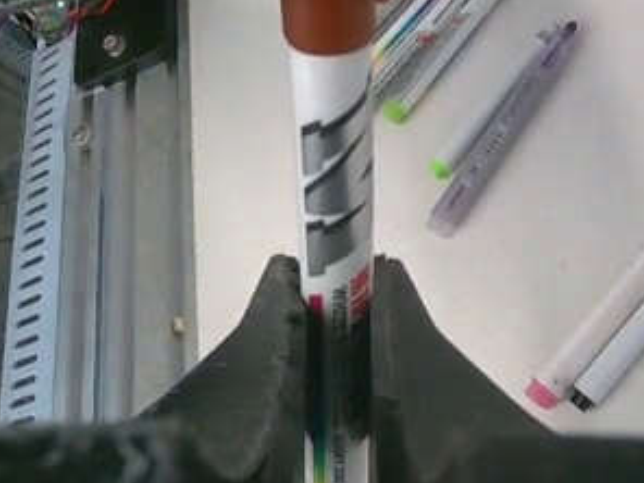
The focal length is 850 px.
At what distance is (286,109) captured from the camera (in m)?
0.413

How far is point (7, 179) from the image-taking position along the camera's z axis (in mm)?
517

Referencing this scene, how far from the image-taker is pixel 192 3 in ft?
1.572

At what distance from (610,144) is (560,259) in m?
0.050

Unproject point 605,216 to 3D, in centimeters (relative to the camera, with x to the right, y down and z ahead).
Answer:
(10.7, -1.0, 31.4)

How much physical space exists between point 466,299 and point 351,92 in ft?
0.790

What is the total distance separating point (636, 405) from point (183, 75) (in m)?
0.292

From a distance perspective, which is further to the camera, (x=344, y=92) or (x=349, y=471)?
(x=349, y=471)

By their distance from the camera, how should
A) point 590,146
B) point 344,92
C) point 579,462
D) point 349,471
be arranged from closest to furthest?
1. point 579,462
2. point 344,92
3. point 349,471
4. point 590,146

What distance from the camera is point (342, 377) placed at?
114mm

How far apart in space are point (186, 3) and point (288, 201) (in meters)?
0.161

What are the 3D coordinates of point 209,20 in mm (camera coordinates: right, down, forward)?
(-62, -123, 466)

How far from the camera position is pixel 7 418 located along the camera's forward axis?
0.440 meters

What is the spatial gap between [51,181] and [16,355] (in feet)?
0.329

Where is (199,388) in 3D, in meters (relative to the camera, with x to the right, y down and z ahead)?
(-0.013, 0.015, 0.090)

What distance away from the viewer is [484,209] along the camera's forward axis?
34.1 centimetres

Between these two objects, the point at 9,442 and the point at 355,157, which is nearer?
the point at 9,442

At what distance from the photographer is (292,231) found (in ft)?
1.267

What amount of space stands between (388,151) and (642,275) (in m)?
0.127

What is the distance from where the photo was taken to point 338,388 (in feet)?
0.375

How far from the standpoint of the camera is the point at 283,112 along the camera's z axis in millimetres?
414

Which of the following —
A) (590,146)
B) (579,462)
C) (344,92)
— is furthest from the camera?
(590,146)

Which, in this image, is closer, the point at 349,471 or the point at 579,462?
the point at 579,462
